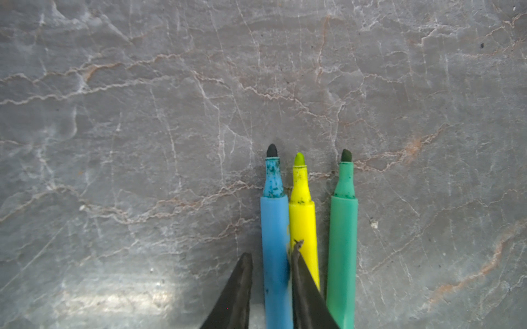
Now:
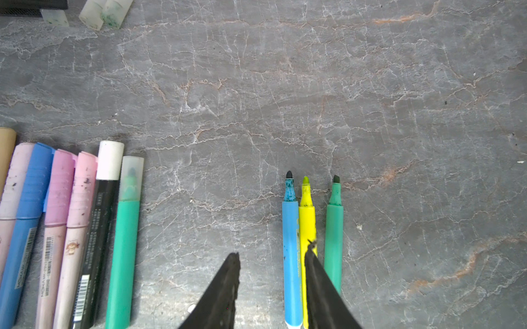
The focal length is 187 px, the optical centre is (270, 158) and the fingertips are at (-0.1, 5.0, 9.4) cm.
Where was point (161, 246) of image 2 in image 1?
[20, 301]
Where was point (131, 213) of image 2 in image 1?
out of view
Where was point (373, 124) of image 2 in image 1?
[395, 71]
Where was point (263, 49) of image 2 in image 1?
out of view
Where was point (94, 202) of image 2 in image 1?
out of view
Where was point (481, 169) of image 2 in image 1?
[513, 137]
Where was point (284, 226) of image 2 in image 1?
[264, 237]
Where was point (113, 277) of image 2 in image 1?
out of view
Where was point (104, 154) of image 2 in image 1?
out of view
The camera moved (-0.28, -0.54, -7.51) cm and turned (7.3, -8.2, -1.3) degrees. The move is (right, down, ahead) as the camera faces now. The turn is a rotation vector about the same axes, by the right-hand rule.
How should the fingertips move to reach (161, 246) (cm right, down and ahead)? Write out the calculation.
In image 1: (20, 301)
Lens distortion: small
Corrected for the turn = (20, 301) rotated by (-7.3, 8.2, 1.3) degrees = (61, 309)
Parallax in x = 61 − 161 = -100 px
Pixels from centre = 61 − 270 = -209 px
Depth = (focal length × move right − pixels from centre × move ahead) ÷ parallax = (187 × (-0.28) − (-209) × (-7.51)) ÷ (-100) = (-52.36 − 1569.59) ÷ (-100) = -1621.95 ÷ (-100) = 16.2 cm
Right of the camera ≈ -9.4 cm
Down from the camera ≈ 7.2 cm
Offset = (right, down, depth) − fingertips = (-9.4, 7.2, 16.2) − (-0.1, 5.0, 9.4) = (-9.3, 2.2, 6.8) cm
Would closing now pinch that exact spot? no
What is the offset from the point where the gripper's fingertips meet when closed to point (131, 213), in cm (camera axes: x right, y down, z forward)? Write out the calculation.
In image 1: out of view, so can't triangulate
Depth by eye ≈ 15.5 cm
Right of the camera ≈ -11.6 cm
Down from the camera ≈ 4.3 cm
Offset = (right, down, depth) − fingertips = (-11.6, 4.3, 15.5) − (-0.1, 5.0, 9.4) = (-11.5, -0.7, 6.1) cm
Would closing now pinch that exact spot? no
